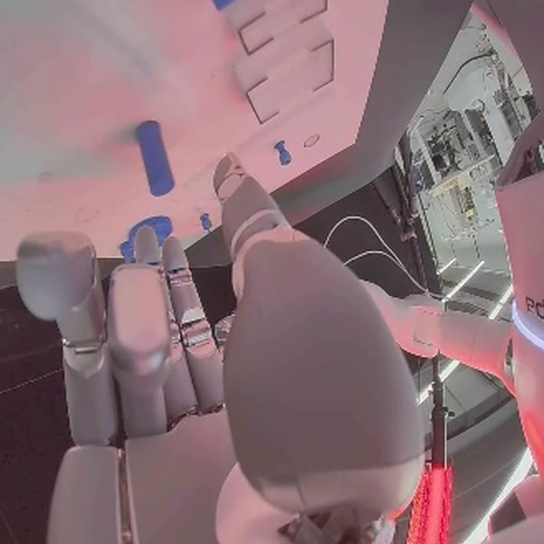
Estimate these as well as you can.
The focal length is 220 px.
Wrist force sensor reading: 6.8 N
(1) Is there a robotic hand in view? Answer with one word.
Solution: Yes
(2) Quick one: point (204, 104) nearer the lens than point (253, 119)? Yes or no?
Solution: yes
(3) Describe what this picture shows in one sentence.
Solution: A grey robotic hand reaches toward a pale, pink-lit surface with several blue objects on it, with part of a robot's body and a bright workshop-like area to the right.
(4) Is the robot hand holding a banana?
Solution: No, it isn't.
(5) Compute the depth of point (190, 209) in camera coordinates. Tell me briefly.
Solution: The camera is 11.2 inches from point (190, 209).
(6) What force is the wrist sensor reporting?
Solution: 6.8 N
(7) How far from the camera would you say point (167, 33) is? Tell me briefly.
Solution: Approximately 3.3 inches.
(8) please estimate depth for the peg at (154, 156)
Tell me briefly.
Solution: The camera is 4.7 inches from the peg at (154, 156).
